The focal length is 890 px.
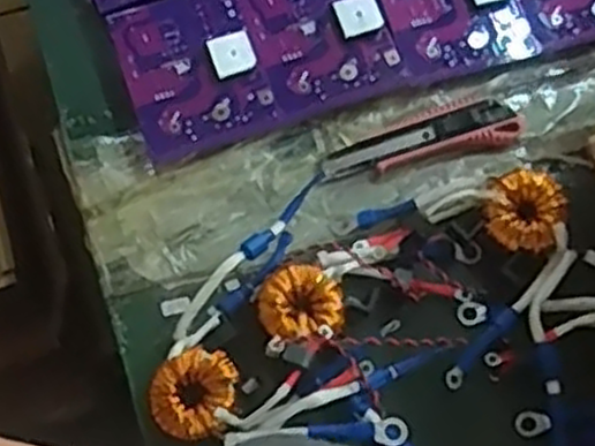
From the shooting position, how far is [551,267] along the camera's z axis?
24.19 inches

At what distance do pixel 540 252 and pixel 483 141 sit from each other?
9.7cm

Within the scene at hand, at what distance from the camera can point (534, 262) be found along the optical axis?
24.64 inches

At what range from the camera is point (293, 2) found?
67.4 centimetres

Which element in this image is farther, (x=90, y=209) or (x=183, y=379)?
(x=90, y=209)

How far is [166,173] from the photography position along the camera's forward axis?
2.147 feet

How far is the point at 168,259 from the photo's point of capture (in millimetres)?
639

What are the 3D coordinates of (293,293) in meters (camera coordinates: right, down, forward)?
(-0.003, 0.047, 0.602)

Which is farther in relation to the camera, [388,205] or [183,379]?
[388,205]

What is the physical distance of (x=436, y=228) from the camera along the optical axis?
0.65 m

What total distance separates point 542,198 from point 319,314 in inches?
6.96

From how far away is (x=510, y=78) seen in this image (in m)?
0.68

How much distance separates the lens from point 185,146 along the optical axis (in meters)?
0.65

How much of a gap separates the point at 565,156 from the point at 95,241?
356 millimetres

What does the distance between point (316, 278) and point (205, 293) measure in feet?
0.25

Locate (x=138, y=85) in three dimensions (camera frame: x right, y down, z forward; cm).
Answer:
(-11.8, -10.2, 65.3)

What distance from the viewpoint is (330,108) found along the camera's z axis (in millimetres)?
661

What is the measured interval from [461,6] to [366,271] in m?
0.22

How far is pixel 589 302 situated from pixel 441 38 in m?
0.22

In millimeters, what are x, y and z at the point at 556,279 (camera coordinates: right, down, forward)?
(175, 38, 610)

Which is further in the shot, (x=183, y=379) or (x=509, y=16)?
(x=509, y=16)
